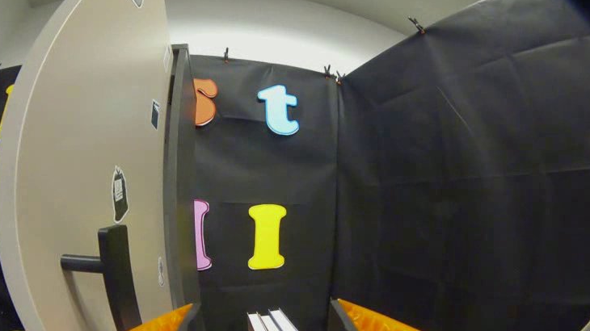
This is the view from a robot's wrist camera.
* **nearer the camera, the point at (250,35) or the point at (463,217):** the point at (463,217)
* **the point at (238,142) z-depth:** 63 cm
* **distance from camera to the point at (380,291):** 51 cm
